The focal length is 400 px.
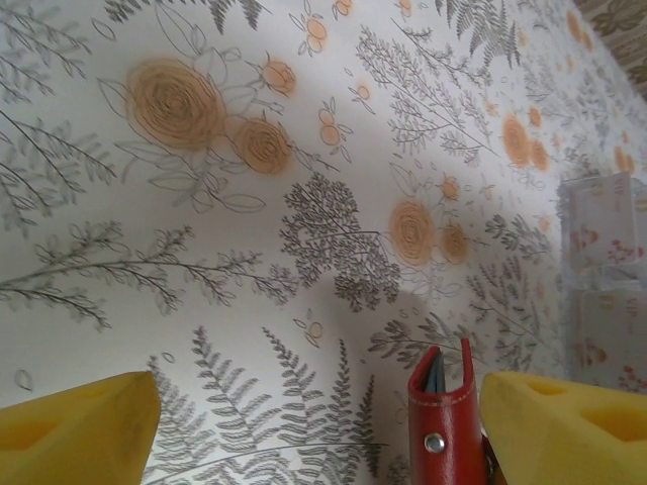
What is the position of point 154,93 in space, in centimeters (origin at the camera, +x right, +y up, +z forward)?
(-7.0, 6.0, 15.8)

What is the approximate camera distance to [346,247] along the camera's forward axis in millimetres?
207

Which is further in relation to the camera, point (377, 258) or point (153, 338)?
point (377, 258)

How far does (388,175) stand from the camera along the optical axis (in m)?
0.235

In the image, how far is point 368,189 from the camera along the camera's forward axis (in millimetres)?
223

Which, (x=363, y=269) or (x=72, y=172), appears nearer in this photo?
(x=72, y=172)

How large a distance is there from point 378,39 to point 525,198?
0.188 m

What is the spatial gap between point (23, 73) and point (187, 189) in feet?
0.211

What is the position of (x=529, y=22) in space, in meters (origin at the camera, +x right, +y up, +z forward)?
(0.208, 0.227, 0.401)

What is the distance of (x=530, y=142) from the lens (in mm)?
359

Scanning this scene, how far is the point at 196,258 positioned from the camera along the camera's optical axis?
6.24 inches

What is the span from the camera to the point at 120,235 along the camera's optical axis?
0.143 m

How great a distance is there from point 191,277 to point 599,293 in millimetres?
351

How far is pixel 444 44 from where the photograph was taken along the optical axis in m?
0.295

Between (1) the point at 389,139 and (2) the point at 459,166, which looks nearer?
(1) the point at 389,139

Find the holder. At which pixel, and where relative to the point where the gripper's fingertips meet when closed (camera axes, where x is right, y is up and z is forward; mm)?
(445, 429), offset (39, -30, 40)

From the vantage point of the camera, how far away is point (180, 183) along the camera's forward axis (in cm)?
15.9

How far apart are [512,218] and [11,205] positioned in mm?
316
